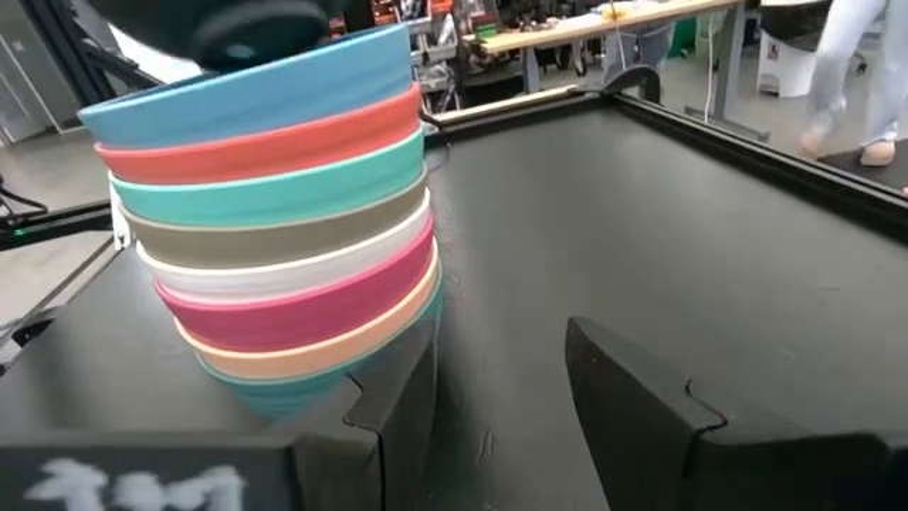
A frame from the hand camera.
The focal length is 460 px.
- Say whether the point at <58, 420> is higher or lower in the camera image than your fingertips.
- Lower
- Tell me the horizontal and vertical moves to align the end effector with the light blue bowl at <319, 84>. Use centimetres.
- Left: 6.0 cm, then up: 5.7 cm
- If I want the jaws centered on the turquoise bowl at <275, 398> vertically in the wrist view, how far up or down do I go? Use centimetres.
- Down: 8.6 cm
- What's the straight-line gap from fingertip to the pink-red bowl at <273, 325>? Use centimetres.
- Roughly 12.7 cm
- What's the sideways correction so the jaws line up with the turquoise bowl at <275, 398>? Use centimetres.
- Left: 9.9 cm
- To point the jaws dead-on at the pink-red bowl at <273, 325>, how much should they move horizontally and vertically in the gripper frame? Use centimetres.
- Left: 9.1 cm, then down: 4.1 cm
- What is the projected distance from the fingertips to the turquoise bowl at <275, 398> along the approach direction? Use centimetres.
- Roughly 8.7 cm
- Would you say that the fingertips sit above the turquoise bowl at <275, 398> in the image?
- Yes
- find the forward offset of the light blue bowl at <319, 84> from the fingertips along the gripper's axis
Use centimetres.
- Roughly 7.8 cm
